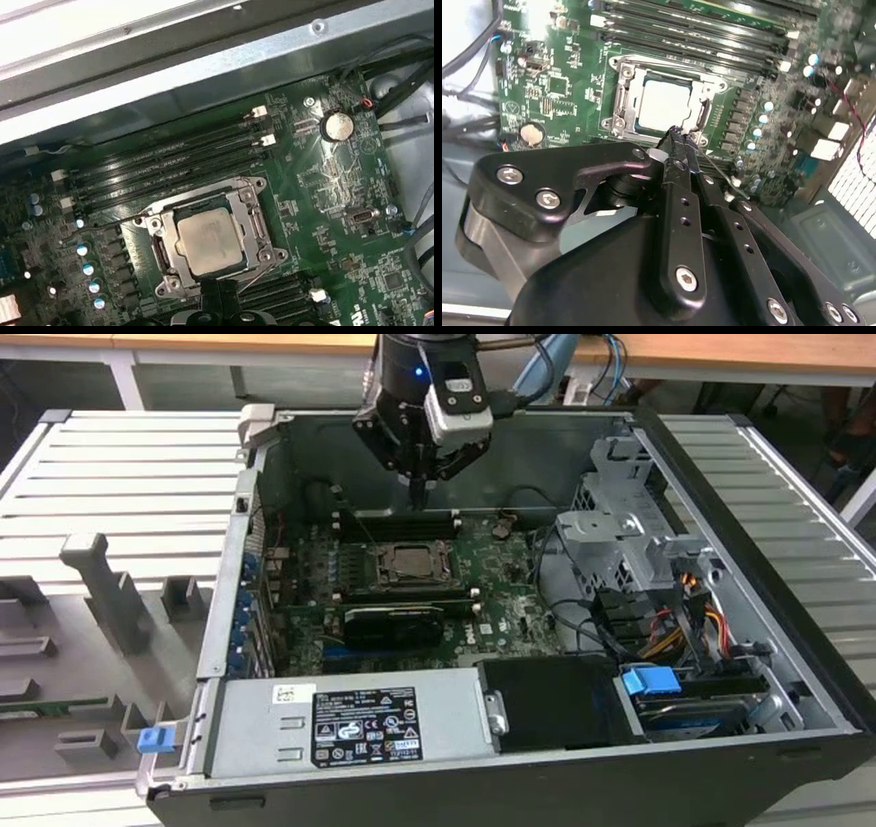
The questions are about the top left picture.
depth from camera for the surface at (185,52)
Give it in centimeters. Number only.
10.5
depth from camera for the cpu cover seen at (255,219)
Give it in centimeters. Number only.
25.0
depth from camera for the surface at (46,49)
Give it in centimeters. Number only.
27.2
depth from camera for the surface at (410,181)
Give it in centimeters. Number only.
27.5
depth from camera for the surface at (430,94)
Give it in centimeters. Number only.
27.8
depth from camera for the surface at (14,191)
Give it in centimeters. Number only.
24.8
